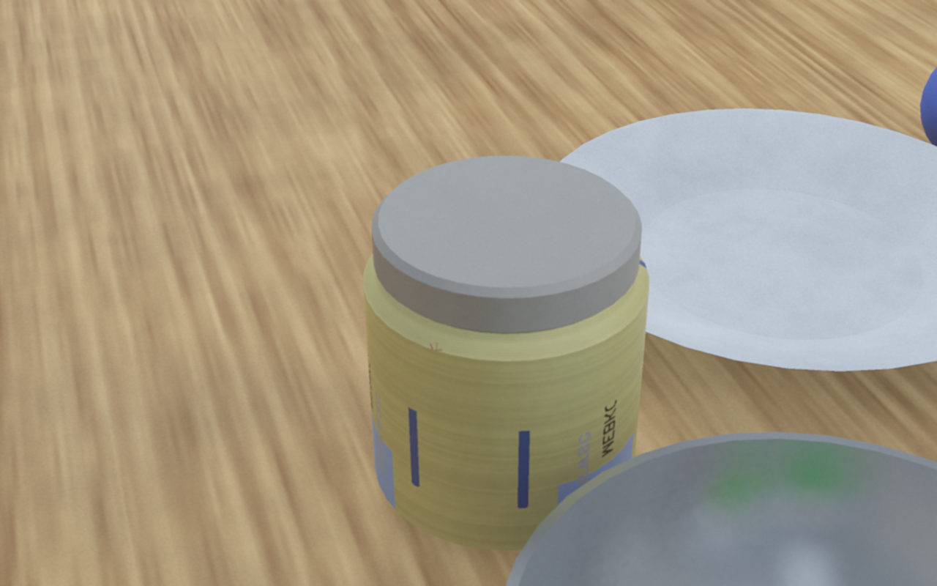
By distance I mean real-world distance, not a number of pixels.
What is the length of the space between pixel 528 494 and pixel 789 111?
11.38 inches

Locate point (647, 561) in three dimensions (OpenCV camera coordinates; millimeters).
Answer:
(50, 74, 355)

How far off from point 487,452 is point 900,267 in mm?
231

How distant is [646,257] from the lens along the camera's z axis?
518 mm

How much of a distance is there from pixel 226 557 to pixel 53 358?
12.8 cm

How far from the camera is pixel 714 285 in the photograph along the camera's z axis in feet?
1.642

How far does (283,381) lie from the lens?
45.9cm

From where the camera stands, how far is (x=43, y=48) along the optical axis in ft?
2.323

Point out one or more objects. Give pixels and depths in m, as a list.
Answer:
- jar (502,343): 0.342 m

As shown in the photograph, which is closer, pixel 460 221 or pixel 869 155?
pixel 460 221

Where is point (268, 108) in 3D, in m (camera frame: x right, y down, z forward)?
(-0.101, -0.093, 0.644)

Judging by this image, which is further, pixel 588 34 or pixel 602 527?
pixel 588 34

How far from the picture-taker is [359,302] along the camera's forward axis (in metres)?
0.500

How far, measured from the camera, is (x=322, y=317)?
49.2cm

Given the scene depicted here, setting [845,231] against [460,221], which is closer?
[460,221]

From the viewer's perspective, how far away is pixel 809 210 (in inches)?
21.55

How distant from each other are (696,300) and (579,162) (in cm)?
9.2

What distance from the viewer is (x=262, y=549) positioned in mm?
390
